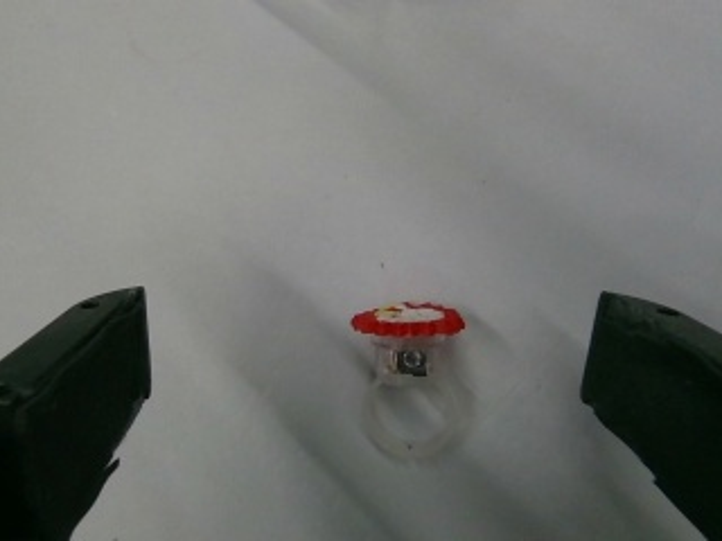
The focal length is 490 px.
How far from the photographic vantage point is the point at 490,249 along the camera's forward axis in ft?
0.389

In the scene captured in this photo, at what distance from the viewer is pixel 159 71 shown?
149 mm

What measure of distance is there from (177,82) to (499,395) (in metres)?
0.128

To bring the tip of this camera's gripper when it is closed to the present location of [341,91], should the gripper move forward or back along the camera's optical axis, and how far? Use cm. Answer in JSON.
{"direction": "forward", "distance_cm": 2.3}

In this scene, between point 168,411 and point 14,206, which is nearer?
point 168,411

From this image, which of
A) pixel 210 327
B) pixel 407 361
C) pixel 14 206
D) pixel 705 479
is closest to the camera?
pixel 705 479

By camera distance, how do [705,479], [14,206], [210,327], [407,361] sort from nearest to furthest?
[705,479] → [407,361] → [210,327] → [14,206]

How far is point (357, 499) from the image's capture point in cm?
11.2

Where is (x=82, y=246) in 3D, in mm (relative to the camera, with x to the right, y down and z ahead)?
(-84, -7, 140)

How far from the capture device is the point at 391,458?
0.112 m

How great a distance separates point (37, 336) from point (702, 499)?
0.313 ft

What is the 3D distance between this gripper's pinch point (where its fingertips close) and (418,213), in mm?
28

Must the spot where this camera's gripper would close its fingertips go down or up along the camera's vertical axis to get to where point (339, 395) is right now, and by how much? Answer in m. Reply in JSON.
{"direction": "down", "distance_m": 0.023}

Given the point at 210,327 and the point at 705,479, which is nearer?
the point at 705,479

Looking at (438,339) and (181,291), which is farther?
(181,291)

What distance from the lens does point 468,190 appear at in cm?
12.3

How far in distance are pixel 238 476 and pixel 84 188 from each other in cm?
9.9

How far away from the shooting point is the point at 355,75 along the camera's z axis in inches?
5.34

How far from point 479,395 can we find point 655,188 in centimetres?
6.1

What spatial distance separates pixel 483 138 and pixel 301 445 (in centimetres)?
8.7

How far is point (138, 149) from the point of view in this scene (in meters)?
0.144

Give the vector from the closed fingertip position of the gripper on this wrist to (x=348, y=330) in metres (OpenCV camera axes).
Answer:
(-0.001, 0.008, 0.008)

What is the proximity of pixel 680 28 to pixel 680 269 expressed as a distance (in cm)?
5.9

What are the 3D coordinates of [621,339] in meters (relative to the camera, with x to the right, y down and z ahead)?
(0.041, 0.011, 0.082)

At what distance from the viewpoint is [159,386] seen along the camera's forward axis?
126mm

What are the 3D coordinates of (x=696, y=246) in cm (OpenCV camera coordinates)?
(7.1, -0.5, 11.1)

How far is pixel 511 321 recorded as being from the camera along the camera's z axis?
114 mm
